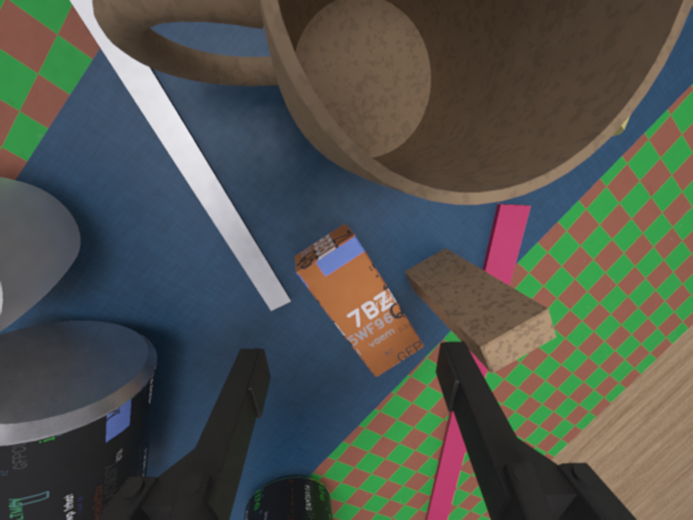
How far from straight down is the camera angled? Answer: 22 deg
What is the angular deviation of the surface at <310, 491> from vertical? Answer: 0 deg
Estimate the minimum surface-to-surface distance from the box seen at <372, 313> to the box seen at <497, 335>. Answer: 1.4 cm
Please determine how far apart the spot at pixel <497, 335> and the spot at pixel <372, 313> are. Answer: 6.5 cm
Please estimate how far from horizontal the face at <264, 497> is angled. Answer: 90 deg
